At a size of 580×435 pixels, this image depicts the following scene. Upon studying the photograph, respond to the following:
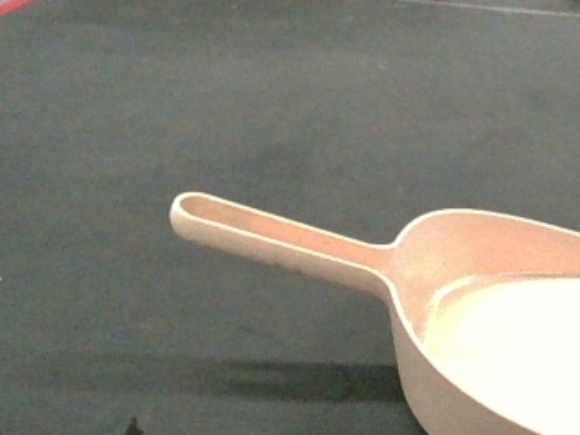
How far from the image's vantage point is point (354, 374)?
1.372 feet

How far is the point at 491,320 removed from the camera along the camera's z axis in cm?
45.7

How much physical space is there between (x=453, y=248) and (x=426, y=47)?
2.387 ft

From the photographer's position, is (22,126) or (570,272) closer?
(570,272)

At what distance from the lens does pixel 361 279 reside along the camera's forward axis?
0.39 metres

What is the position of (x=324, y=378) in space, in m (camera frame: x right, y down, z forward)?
(0.020, 0.094, 0.418)

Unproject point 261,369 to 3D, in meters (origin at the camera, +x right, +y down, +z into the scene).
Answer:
(-0.016, 0.090, 0.428)

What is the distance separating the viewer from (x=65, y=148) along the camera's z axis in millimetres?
758

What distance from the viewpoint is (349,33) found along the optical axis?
4.027ft

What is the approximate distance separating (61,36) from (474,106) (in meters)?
0.65

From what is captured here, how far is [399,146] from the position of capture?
76.6cm

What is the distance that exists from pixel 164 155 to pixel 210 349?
333mm

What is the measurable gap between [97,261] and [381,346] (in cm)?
22.4

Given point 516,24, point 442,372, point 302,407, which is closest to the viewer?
point 442,372

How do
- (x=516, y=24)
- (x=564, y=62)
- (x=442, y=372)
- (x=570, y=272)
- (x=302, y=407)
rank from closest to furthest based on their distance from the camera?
(x=442, y=372) < (x=302, y=407) < (x=570, y=272) < (x=564, y=62) < (x=516, y=24)

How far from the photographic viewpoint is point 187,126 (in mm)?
818

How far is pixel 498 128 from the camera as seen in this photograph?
2.690 feet

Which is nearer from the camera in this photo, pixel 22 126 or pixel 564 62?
pixel 22 126

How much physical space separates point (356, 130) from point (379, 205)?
0.20 meters

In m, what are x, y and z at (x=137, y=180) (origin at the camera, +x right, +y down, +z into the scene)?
(-0.134, -0.032, 0.683)

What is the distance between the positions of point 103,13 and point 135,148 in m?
0.67

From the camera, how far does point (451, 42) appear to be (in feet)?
3.89

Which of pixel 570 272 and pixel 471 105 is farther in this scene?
pixel 471 105
